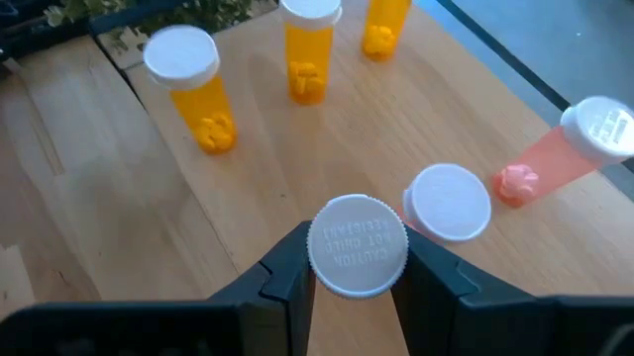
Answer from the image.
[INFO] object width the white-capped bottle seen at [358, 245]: 2.6 cm.
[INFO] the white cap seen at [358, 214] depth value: 8.5 cm.
